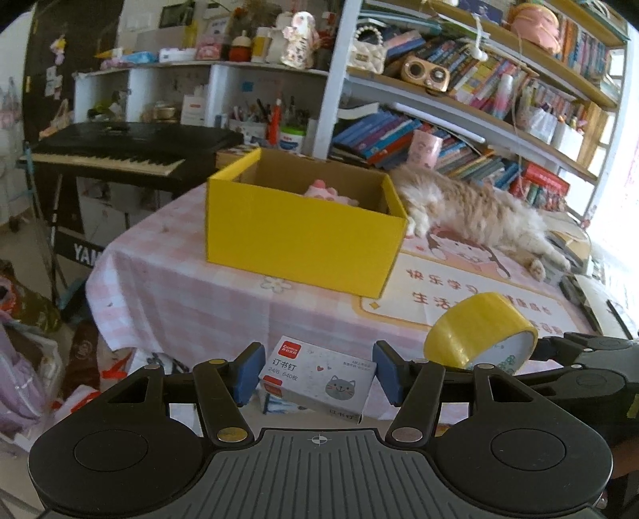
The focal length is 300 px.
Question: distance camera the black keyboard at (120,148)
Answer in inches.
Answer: 26.9 inches.

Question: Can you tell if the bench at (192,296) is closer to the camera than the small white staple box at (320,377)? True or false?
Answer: False.

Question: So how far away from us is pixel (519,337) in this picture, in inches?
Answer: 6.9 inches.

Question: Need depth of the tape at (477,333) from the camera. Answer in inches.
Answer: 6.9 inches.

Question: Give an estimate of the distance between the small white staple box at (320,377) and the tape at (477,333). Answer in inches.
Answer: 4.6 inches.

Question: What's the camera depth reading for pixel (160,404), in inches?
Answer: 2.6 inches.

